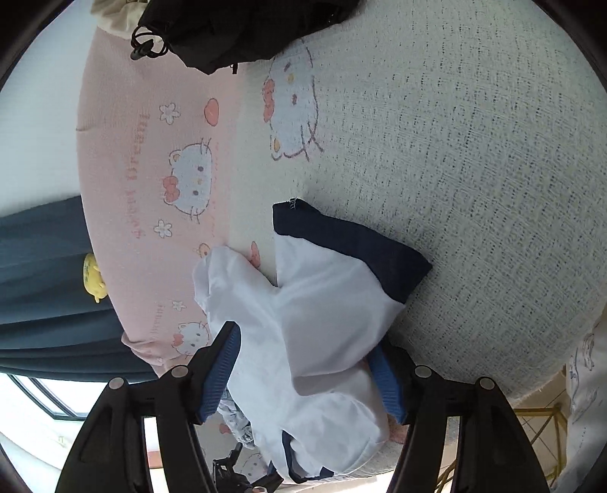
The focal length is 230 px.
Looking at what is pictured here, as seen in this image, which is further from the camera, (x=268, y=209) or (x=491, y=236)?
(x=268, y=209)

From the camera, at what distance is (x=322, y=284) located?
0.399 ft

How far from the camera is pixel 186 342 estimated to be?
82.9cm

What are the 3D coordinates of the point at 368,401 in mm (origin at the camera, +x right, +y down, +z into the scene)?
(32, 68, 97)

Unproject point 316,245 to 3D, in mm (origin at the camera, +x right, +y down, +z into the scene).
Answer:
(7, -10, 124)

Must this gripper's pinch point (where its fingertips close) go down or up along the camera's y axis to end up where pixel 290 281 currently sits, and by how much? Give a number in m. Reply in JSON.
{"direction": "up", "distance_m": 0.025}

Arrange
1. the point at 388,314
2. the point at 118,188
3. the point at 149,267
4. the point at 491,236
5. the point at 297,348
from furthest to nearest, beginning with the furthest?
the point at 149,267, the point at 118,188, the point at 297,348, the point at 388,314, the point at 491,236

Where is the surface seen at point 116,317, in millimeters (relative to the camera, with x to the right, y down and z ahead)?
(-774, 227, 722)

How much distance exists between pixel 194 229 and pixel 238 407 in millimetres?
492

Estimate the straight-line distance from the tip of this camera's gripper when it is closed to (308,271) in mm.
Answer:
32

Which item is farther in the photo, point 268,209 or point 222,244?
point 222,244

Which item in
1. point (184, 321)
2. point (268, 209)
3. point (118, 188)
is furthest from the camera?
point (184, 321)

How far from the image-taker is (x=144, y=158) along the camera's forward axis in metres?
0.44

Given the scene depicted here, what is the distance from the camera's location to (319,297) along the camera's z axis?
0.12 m

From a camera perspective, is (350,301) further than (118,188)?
No

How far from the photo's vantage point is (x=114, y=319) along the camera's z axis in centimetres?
72.0

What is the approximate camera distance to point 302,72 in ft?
0.45

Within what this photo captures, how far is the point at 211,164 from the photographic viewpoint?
473mm

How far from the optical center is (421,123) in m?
0.07

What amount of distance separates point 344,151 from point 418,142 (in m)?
0.05

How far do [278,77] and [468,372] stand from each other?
10.17 inches

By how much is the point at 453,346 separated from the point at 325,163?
12.3 cm

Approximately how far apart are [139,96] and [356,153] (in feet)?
1.88

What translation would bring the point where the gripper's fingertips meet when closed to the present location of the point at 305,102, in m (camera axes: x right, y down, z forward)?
(0.000, -0.154, 0.012)

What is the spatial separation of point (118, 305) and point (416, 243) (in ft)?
3.04

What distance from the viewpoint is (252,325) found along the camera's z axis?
0.741 ft

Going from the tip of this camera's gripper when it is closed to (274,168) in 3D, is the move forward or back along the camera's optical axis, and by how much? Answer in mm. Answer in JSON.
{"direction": "forward", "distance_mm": 71}
